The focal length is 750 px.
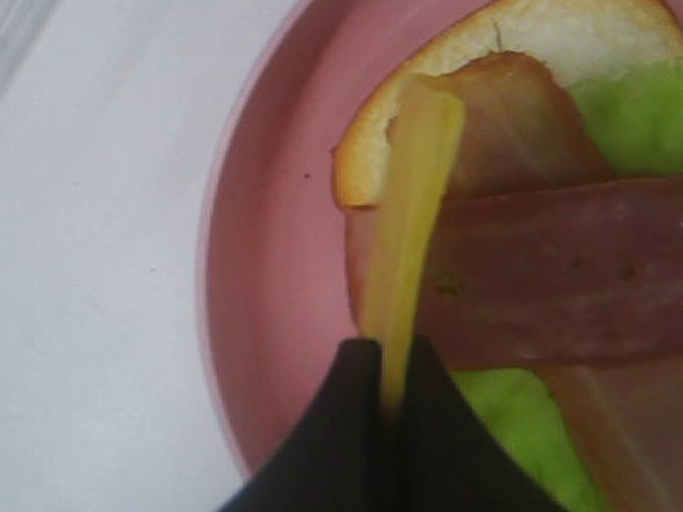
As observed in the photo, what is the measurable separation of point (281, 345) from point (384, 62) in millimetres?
81

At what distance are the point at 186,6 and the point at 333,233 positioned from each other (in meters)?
0.077

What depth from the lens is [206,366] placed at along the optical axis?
0.641 ft

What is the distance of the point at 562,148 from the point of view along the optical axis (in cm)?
16.8

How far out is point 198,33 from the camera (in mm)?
214

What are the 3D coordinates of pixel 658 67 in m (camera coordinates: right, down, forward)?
(0.074, -0.044, 0.170)

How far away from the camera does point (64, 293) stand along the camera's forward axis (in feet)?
0.769

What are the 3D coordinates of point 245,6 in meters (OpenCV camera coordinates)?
(-0.027, -0.070, 0.210)

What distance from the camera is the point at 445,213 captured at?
0.174 metres

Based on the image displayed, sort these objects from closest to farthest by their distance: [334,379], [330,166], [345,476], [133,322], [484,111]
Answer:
[345,476], [334,379], [484,111], [330,166], [133,322]

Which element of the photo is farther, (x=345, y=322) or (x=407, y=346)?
(x=345, y=322)

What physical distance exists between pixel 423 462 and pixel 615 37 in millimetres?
129

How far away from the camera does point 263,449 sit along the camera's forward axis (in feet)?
0.655

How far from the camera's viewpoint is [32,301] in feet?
0.777

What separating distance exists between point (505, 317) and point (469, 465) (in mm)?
99

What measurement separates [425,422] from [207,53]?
0.502ft

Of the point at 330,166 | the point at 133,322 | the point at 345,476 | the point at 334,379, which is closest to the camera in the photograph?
the point at 345,476

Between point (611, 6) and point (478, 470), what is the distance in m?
0.132

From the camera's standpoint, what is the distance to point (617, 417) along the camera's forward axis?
0.179 metres

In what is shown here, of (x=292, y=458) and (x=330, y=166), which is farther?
(x=330, y=166)

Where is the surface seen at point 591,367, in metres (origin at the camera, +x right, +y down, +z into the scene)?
(0.059, 0.026, 0.178)

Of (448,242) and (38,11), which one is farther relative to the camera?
(38,11)

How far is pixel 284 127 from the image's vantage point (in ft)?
0.652
